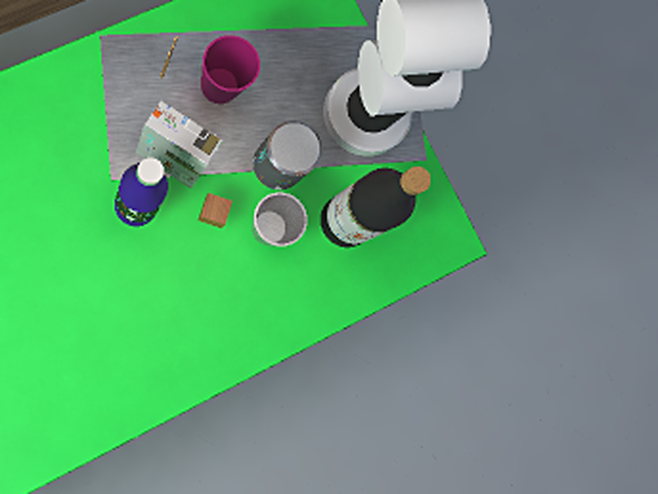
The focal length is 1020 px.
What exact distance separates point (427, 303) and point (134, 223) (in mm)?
952

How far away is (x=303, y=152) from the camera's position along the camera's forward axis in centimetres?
133.2

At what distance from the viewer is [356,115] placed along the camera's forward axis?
1410 millimetres

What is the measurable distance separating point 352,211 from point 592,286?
3.666 feet

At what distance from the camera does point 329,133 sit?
145.5cm

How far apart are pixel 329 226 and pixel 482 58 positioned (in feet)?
1.103

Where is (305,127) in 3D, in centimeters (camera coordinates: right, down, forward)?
(-3.1, -15.8, 133.7)

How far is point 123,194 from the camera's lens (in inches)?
48.61

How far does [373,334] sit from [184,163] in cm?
91.7

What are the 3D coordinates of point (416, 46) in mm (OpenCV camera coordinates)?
(99, -227, 1154)

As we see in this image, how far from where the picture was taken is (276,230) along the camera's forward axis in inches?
55.93

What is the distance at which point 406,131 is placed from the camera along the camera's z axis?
4.775 feet

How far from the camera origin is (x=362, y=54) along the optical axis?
4.249 ft

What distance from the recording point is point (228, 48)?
4.485 feet

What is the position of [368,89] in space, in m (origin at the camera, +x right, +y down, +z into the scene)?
(0.050, -0.201, 1.291)

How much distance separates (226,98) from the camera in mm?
1380
